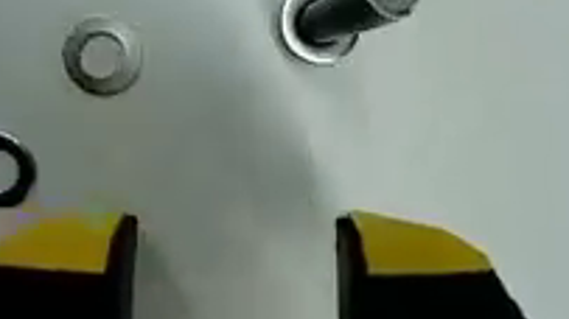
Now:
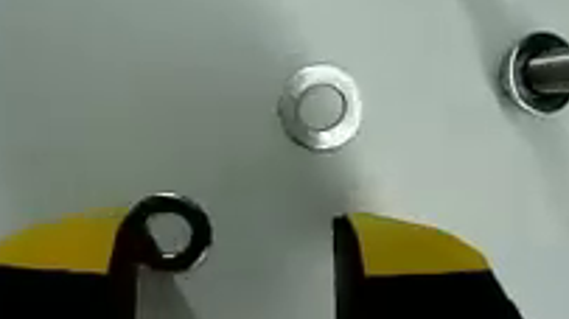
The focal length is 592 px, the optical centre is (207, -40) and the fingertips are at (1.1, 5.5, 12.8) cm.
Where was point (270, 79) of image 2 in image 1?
[58, 29]
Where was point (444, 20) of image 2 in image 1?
out of view
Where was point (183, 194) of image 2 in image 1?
[8, 133]
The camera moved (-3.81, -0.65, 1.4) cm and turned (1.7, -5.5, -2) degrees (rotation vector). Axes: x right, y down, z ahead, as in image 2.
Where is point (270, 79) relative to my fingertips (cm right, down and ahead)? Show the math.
In image 1: (58, 29)
Lens distortion: small
With the camera's turn undone = (58, 29) rotated by (-1.7, 5.5, 2) degrees = (114, 41)
Shift in x = 114 − 270 = -156 px
Pixels from centre = 114 − 207 = -93 px
Depth = (focal length × move right − pixels from centre × move ahead) / shift = (592 × (-3.81) − (-93) × 1.4) / (-156) = (-2255.52 − (-130.2)) / (-156) = -2125.32 / (-156) = 13.6 cm
Right of the camera = (x − centre x) × depth / focal length = (270 − 207) × 13.6 / 592 = 1.4 cm
Down from the camera = (y − centre y) × depth / focal length = (79 − (-40)) × 13.6 / 592 = 2.7 cm
From the fingertips = (right, down, depth) − fingertips = (1.4, 2.7, 13.6) − (1.1, 5.5, 12.8) = (0.3, -2.8, 0.8) cm
Would the fingertips close on that exact spot? no
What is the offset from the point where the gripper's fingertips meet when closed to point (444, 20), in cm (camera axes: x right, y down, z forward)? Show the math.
In image 1: out of view, so can't triangulate
Depth by eye ≈ 13.4 cm
Right of the camera ≈ 5.7 cm
Down from the camera ≈ 1.5 cm
From the fingertips = (right, down, depth) − fingertips = (5.7, 1.5, 13.4) − (1.1, 5.5, 12.8) = (4.6, -4.0, 0.6) cm
Would the fingertips close on that exact spot? no
